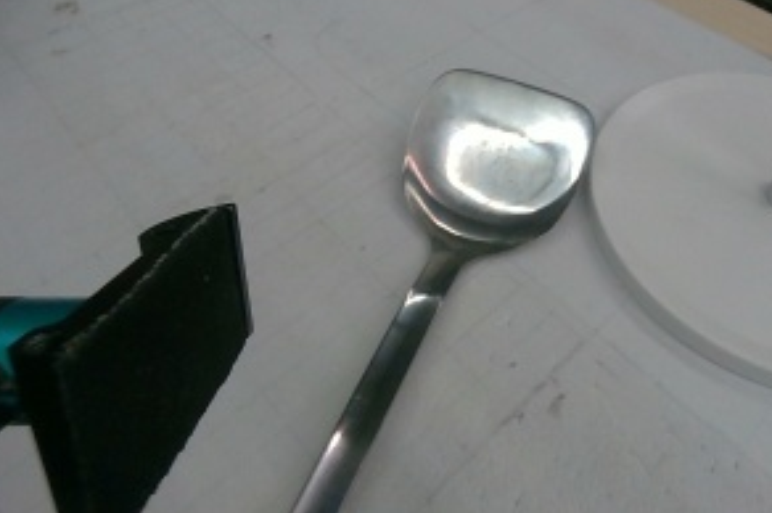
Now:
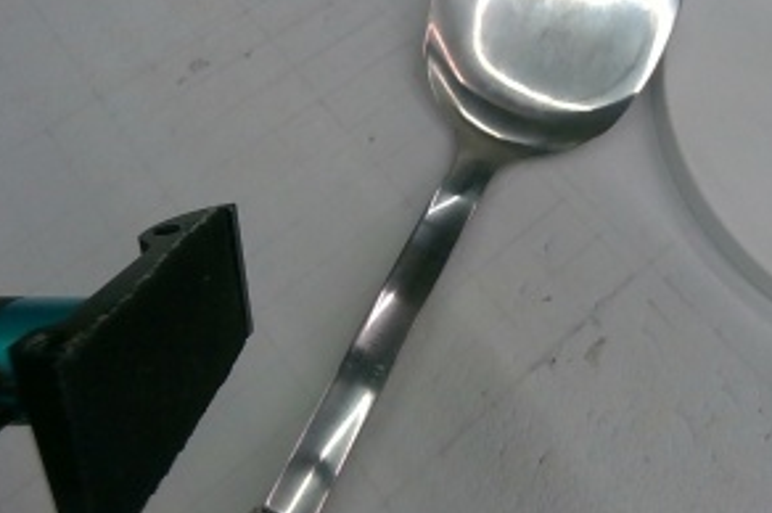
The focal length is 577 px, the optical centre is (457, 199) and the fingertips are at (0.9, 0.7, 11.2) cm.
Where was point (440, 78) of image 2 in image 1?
[416, 197]
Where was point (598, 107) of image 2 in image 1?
[541, 207]
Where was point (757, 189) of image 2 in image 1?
[677, 267]
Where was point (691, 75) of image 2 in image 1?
[614, 189]
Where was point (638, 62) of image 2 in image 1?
[568, 175]
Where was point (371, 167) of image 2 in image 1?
[362, 269]
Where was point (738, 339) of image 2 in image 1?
[678, 389]
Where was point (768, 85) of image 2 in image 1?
[674, 192]
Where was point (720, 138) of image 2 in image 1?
[641, 232]
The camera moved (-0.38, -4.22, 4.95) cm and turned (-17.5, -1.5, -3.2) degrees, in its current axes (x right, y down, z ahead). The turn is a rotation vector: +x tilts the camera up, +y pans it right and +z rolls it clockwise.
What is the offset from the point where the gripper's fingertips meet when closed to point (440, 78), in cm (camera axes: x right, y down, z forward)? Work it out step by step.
Match in image 1: (416, 197)
Lens distortion: small
Corrected for the turn = (416, 197) rotated by (17.5, 1.5, 3.2) degrees = (435, 13)
Parallax in y = 13 - 78 = -65 px
Pixels from centre = 13 - 199 = -186 px
Depth = (focal length × move down - pixels from centre × move ahead) / parallax = (577 × (-4.22) - (-186) × 4.95) / (-65) = (-2434.94 - (-920.7)) / (-65) = -1514.24 / (-65) = 23.3 cm
Right of the camera = (x - centre x) × depth / focal length = (440 - 457) × 23.3 / 577 = -0.7 cm
Down from the camera = (y - centre y) × depth / focal length = (78 - 199) × 23.3 / 577 = -4.9 cm
Offset = (right, down, depth) - fingertips = (-0.7, -4.9, 23.3) - (0.9, 0.7, 11.2) = (-1.6, -5.6, 12.1) cm
Between the fingers? no
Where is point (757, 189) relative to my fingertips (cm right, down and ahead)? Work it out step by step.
Match in image 1: (677, 267)
Lens distortion: small
Corrected for the turn = (677, 267) rotated by (17.5, 1.5, 3.2) degrees = (697, 102)
Parallax in y = 102 - 189 = -87 px
Pixels from centre = 102 - 199 = -97 px
Depth = (focal length × move down - pixels from centre × move ahead) / parallax = (577 × (-4.22) - (-97) × 4.95) / (-87) = (-2434.94 - (-480.15)) / (-87) = -1954.79 / (-87) = 22.5 cm
Right of the camera = (x - centre x) × depth / focal length = (757 - 457) × 22.5 / 577 = 11.7 cm
Down from the camera = (y - centre y) × depth / focal length = (189 - 199) × 22.5 / 577 = -0.4 cm
Offset = (right, down, depth) - fingertips = (11.7, -0.4, 22.5) - (0.9, 0.7, 11.2) = (10.8, -1.1, 11.3) cm
Between the fingers? no
